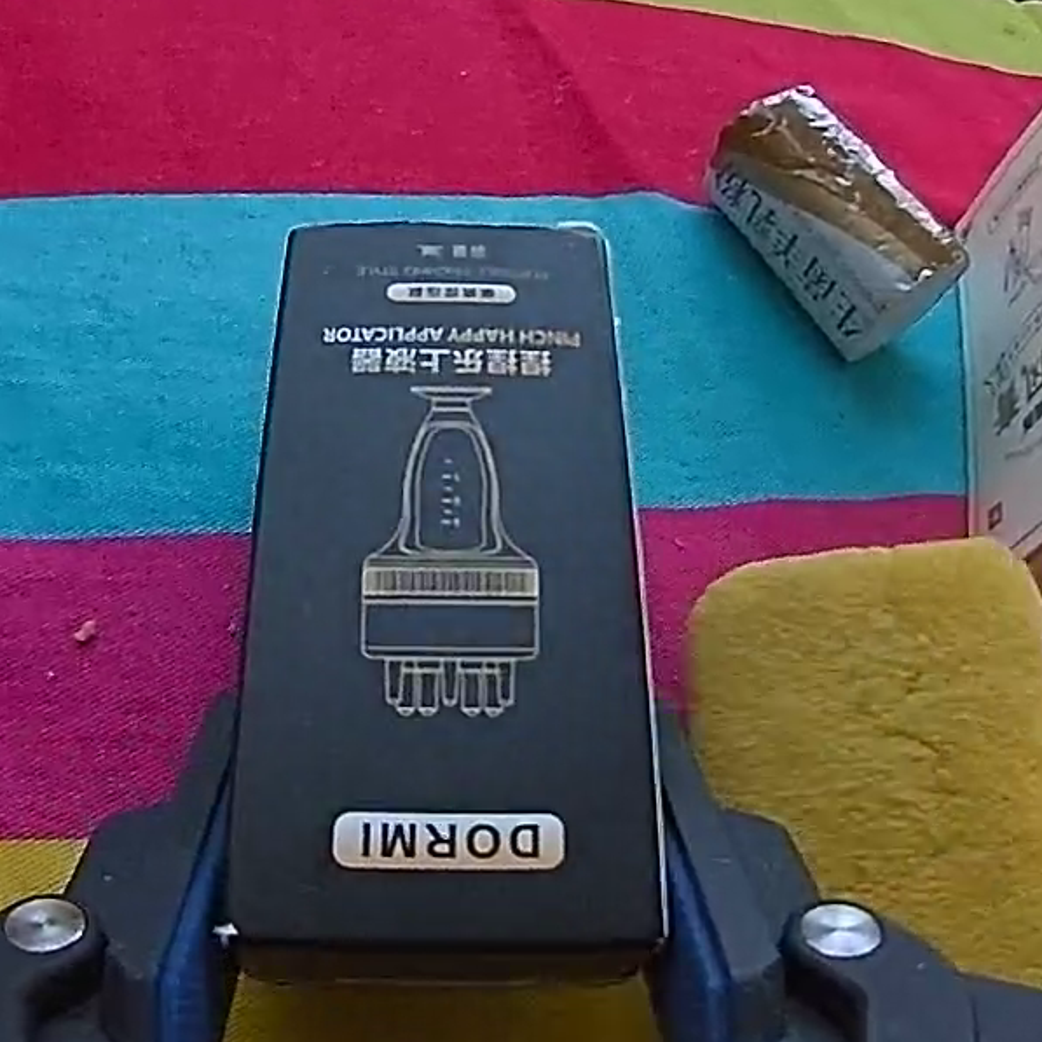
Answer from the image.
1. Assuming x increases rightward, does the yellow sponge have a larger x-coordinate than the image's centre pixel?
Yes.
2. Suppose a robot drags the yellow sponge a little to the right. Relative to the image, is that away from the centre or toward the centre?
Away from the centre.
